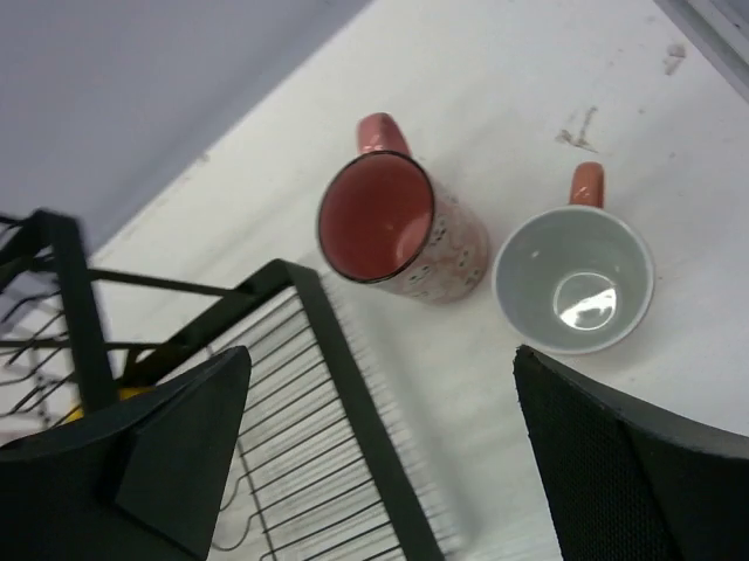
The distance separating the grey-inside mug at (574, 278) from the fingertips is 22 centimetres.
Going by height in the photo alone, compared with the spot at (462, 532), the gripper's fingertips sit higher.
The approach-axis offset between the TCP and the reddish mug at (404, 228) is 16 centimetres.
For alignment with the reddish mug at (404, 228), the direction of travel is right.
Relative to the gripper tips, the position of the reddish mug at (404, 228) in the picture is higher.
